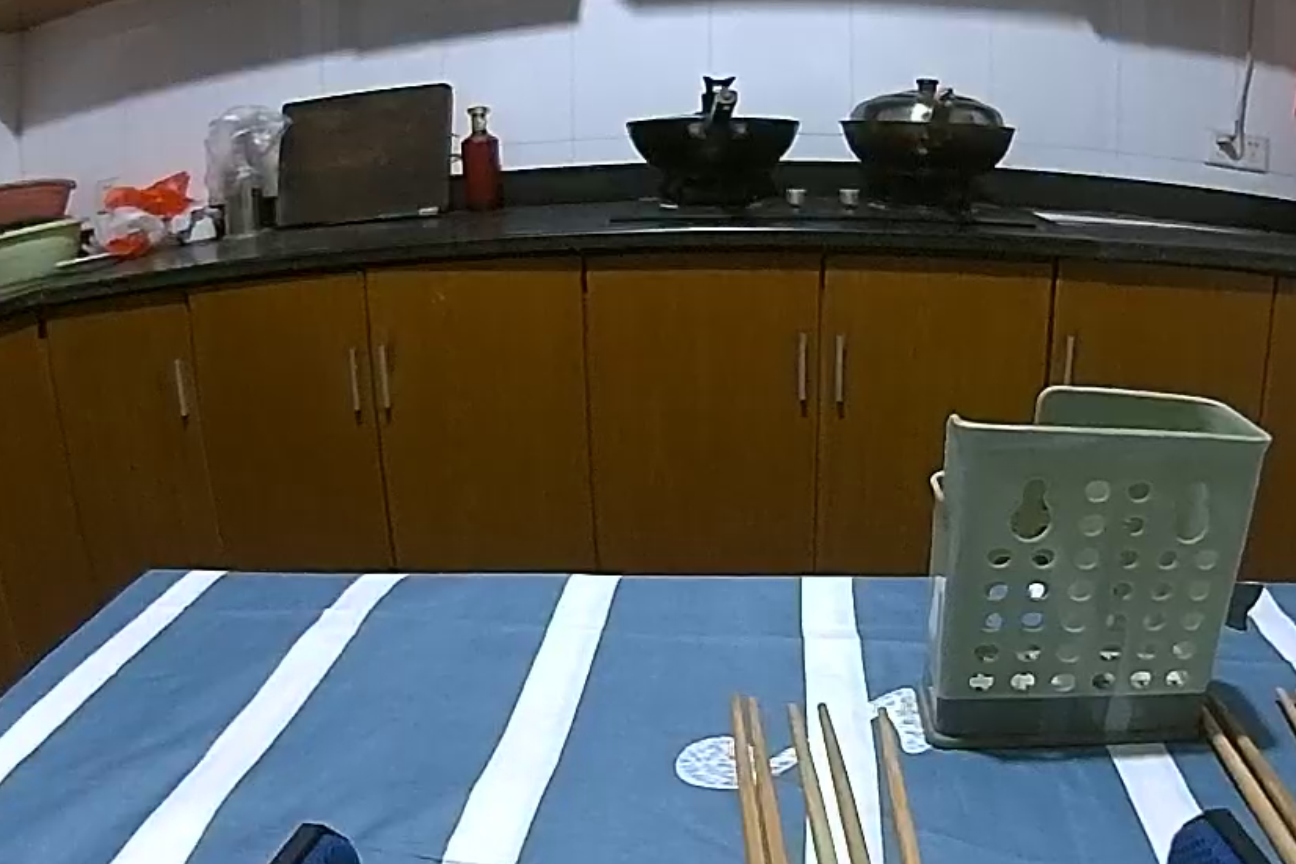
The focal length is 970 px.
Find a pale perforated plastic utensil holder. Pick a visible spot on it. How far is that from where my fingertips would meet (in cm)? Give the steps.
Where the fingertips would meet: at (763, 801), depth ≈ 13.1 cm
Pale perforated plastic utensil holder: at (1095, 526), depth ≈ 37.3 cm
Ahead = object depth - fingertip depth = 37.3 - 13.1 = 24.2 cm
Right of the fingertips ≈ 13.2 cm
Down from the fingertips ≈ -4.4 cm
Straight-line distance = √(ahead² + right² + down²) = √(24.2² + 13.2² + (-4.4)²) = 27.9 cm
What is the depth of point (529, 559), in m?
1.704
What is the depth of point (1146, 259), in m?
1.498
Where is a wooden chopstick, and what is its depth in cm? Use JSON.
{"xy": [887, 737], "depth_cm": 41.5}
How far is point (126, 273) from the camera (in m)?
1.542
